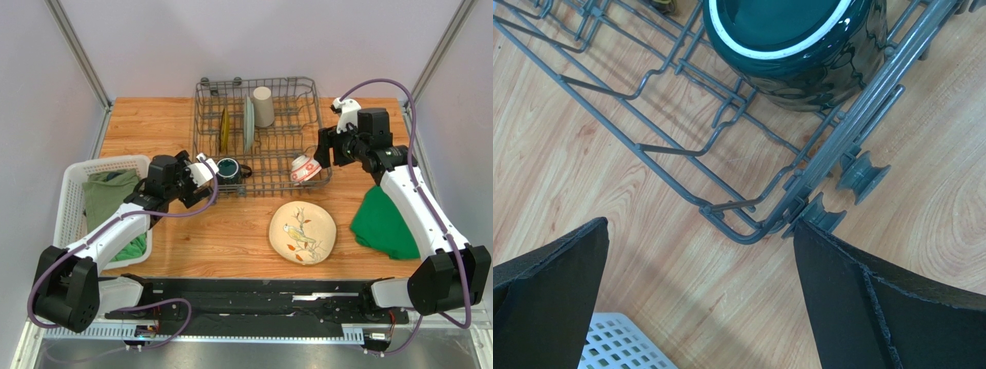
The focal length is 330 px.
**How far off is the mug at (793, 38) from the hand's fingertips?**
9.5 cm.

